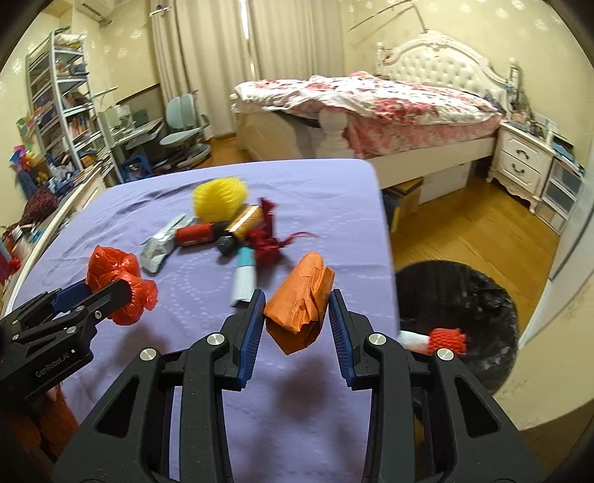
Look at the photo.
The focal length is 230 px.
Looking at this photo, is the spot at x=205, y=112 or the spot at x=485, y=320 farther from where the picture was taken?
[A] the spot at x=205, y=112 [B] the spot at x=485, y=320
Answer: A
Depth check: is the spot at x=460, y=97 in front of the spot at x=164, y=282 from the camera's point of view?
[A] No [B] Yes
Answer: A
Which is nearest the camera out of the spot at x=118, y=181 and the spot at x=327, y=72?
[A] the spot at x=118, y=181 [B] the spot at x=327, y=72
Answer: A
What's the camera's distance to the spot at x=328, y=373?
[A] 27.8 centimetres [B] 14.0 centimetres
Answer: B
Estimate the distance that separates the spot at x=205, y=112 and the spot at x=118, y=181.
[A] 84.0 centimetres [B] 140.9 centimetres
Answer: B
